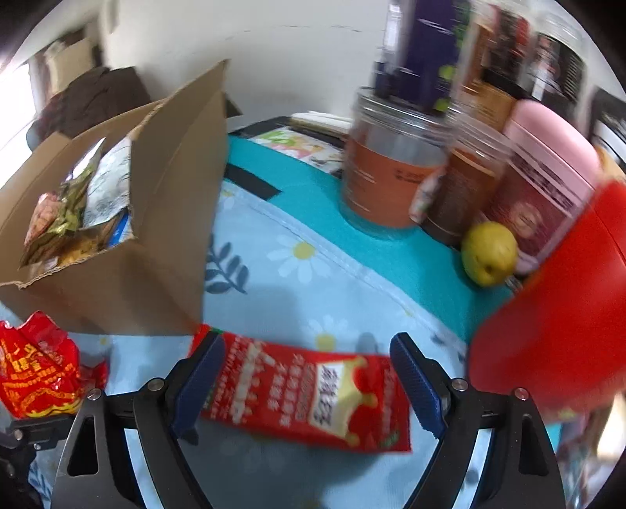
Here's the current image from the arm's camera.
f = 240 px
> does pixel [393, 170] exceed 2.9 inches in distance from the camera
A. No B. Yes
B. Yes
> Which is the more distant of pixel [211, 183] and pixel [191, 195]?
A. pixel [191, 195] B. pixel [211, 183]
B. pixel [211, 183]
> Estimate depth: pixel [384, 98].
A. 4.7 inches B. 1.9 inches C. 7.3 inches D. 3.0 inches
A. 4.7 inches
> Along the viewing direction, how far away is pixel [506, 228]?
A. 5.8 inches B. 11.0 inches C. 3.0 inches
A. 5.8 inches
> Guess how far pixel [487, 387] is from the lens.
A. 1.3 inches B. 2.3 inches C. 4.0 inches D. 6.9 inches
C. 4.0 inches
> How far back from the lens is pixel [457, 129]?
A. 2.3 inches B. 4.9 inches
B. 4.9 inches
